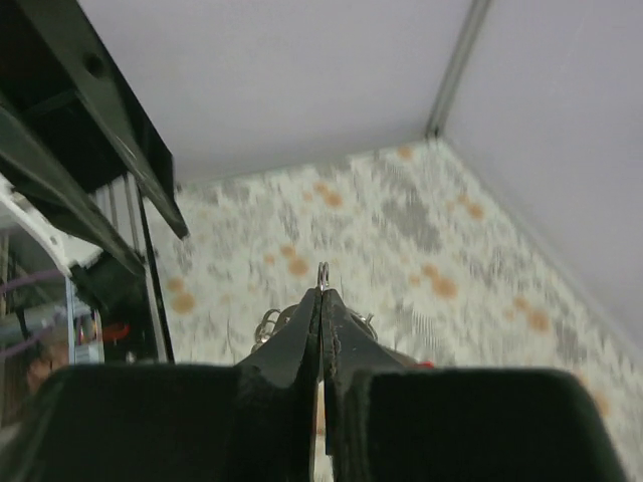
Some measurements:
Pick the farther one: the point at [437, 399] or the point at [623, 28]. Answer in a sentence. That would be the point at [623, 28].
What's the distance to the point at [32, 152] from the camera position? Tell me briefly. Around 15.8 centimeters.
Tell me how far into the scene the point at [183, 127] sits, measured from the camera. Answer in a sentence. I'd estimate 75.7 centimeters.
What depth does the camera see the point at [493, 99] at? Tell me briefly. Around 82.6 centimeters.
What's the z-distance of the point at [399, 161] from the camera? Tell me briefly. Depth: 90.5 centimeters.
